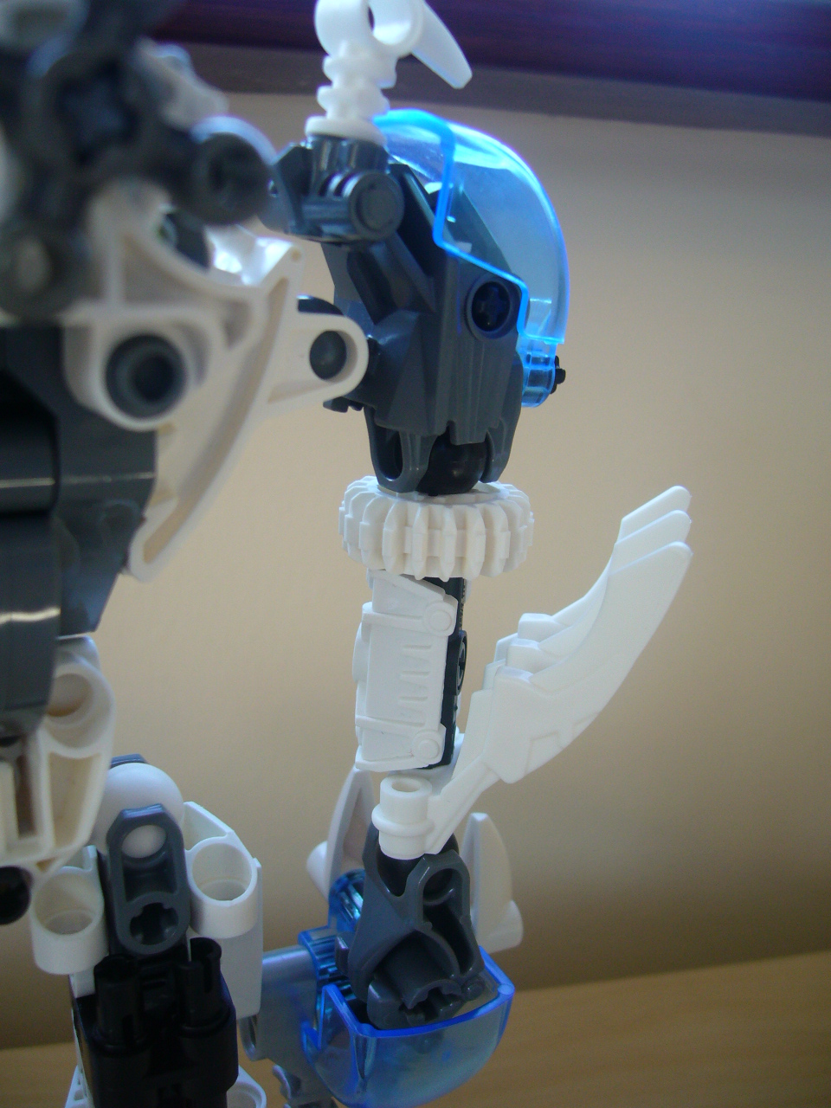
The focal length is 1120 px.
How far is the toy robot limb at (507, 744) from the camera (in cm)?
13.2
